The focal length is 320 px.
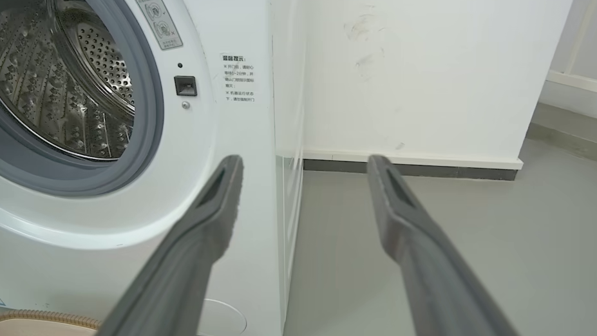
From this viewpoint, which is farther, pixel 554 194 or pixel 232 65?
pixel 554 194

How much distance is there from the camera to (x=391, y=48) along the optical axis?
842 mm

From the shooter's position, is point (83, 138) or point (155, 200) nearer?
point (155, 200)

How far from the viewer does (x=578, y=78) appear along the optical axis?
1226 millimetres

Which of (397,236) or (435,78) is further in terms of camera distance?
(435,78)

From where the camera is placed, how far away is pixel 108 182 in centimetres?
42.3

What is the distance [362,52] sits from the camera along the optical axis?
0.86m

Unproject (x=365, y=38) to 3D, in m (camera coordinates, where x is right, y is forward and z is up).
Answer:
(0.181, 0.837, 0.350)

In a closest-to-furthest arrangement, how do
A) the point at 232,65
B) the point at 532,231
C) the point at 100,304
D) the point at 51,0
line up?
the point at 232,65 < the point at 100,304 < the point at 51,0 < the point at 532,231

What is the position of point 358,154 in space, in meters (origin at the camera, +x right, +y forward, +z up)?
(0.191, 1.016, 0.046)

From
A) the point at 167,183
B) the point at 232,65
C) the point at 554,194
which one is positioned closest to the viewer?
the point at 232,65

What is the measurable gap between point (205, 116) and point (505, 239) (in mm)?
802

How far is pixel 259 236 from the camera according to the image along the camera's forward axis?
16.66 inches

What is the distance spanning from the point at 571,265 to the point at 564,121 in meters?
0.81

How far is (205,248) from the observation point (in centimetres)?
8.0

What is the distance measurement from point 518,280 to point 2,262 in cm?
98.9

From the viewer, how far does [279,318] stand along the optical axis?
1.721 feet

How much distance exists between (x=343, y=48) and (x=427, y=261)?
86.0cm

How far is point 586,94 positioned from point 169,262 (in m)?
1.73

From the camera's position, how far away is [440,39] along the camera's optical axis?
81.7cm

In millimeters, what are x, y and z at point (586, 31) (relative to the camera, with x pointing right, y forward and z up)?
(1121, 1152, 530)

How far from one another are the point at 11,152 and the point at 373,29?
0.80 metres

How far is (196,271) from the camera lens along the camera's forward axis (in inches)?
2.93
